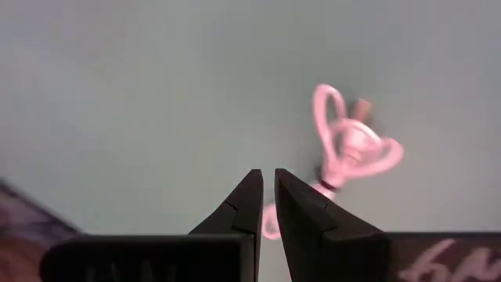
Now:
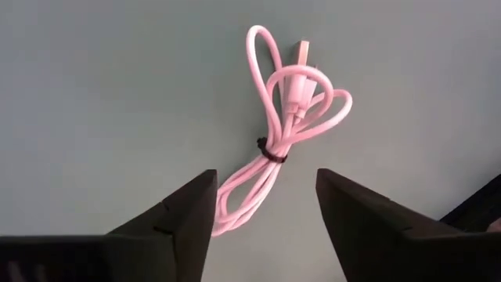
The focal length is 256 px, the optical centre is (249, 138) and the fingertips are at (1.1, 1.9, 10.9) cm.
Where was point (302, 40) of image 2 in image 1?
[363, 98]
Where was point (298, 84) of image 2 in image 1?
[354, 132]
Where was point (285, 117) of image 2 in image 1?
[342, 155]
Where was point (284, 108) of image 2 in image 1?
[342, 149]
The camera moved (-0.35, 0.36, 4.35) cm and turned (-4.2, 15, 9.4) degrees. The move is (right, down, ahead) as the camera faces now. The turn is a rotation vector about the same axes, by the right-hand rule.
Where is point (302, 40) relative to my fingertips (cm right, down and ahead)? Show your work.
Same point in image 1: (363, 98)
Lens distortion: small
Corrected for the turn = (363, 98) rotated by (4.2, -15, -9.4) degrees = (282, 70)
Disparity in y = 70 − 40 = 30 px
Pixels from centre = 70 − 138 = -68 px
Depth = (focal length × move down − pixels from centre × move ahead) / disparity = (256 × 0.36 − (-68) × 4.35) / 30 = (92.16 − (-295.8)) / 30 = 387.96 / 30 = 12.9 cm
Right of the camera = (x − centre x) × depth / focal length = (302 − 249) × 12.9 / 256 = 2.7 cm
Down from the camera = (y − centre y) × depth / focal length = (40 − 138) × 12.9 / 256 = -4.9 cm
Offset = (right, down, depth) − fingertips = (2.7, -4.9, 12.9) − (1.1, 1.9, 10.9) = (1.6, -6.8, 2.0) cm
Is that point where the fingertips would close? no
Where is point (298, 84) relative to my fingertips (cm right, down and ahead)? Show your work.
Same point in image 1: (354, 132)
Lens distortion: small
Corrected for the turn = (354, 132) rotated by (4.2, -15, -9.4) degrees = (279, 103)
Disparity in x = 279 − 298 = -19 px
Pixels from centre = 279 − 249 = 30 px
Depth = (focal length × move right − pixels from centre × move ahead) / disparity = (256 × (-0.35) − 30 × 4.35) / (-19) = (-89.6 − 130.5) / (-19) = -220.1 / (-19) = 11.6 cm
Right of the camera = (x − centre x) × depth / focal length = (298 − 249) × 11.6 / 256 = 2.2 cm
Down from the camera = (y − centre y) × depth / focal length = (84 − 138) × 11.6 / 256 = -2.4 cm
Offset = (right, down, depth) − fingertips = (2.2, -2.4, 11.6) − (1.1, 1.9, 10.9) = (1.1, -4.3, 0.7) cm
Is that point where the fingertips would close? no
